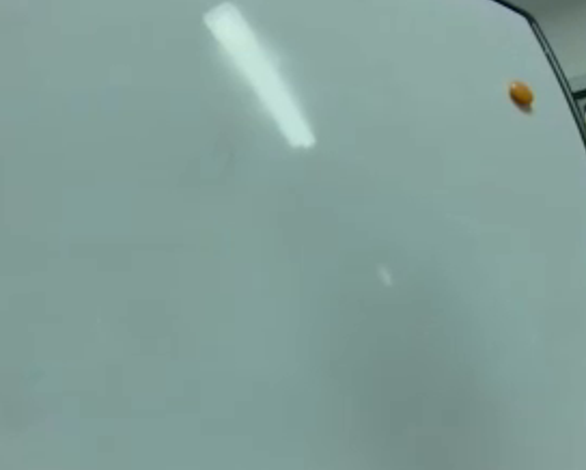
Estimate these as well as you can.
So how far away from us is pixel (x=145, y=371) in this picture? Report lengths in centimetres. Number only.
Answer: 14.4
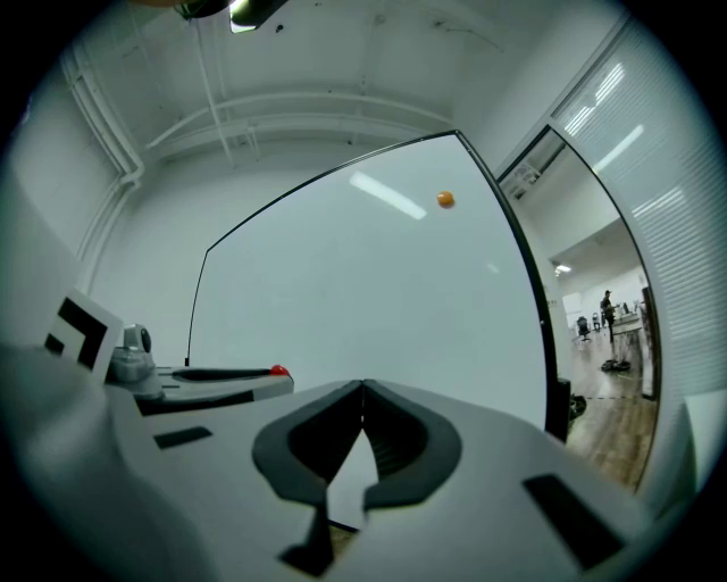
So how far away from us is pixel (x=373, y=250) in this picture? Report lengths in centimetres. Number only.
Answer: 30.9
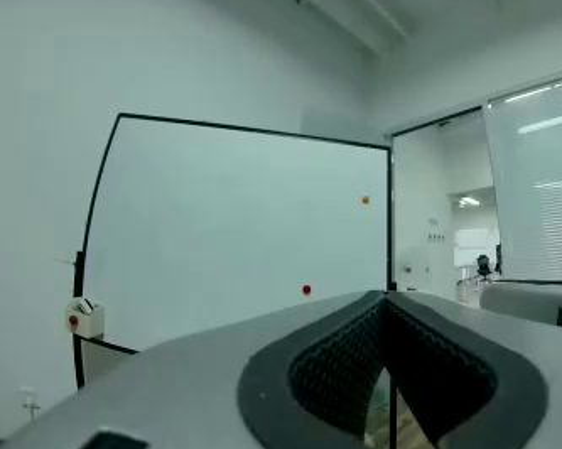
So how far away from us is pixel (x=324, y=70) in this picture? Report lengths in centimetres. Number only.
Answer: 210.2
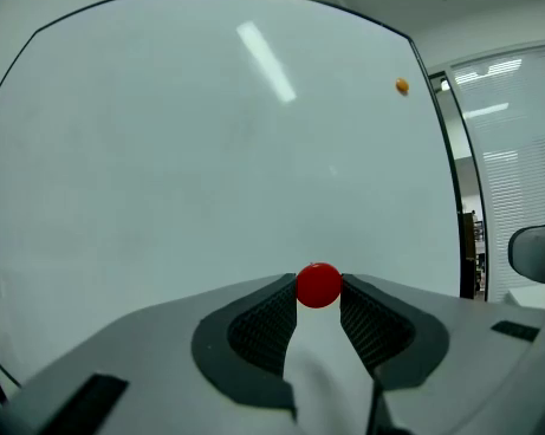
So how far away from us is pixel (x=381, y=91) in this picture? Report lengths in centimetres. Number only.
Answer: 20.8
